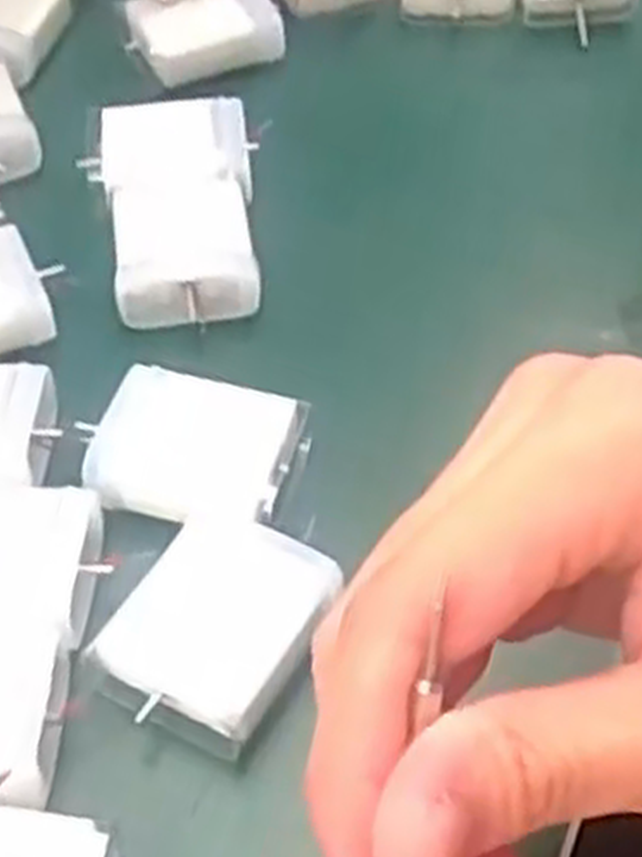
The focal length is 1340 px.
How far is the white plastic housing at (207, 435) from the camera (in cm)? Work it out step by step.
Edge pixels: (92, 431), (286, 476)
True span ~ 5.2 cm
Span in the image = sqrt((286 - 92)**2 + (476 - 431)**2) = 199 px
Depth = focal length * true span / span in the image = 1340 * 5.2 / 199 = 35.0 cm
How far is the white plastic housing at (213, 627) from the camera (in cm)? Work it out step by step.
Edge pixels: (274, 528), (141, 724)
True span ~ 5.6 cm
Span in the image = sqrt((274 - 141)**2 + (724 - 528)**2) = 237 px
Depth = focal length * true span / span in the image = 1340 * 5.6 / 237 = 31.7 cm
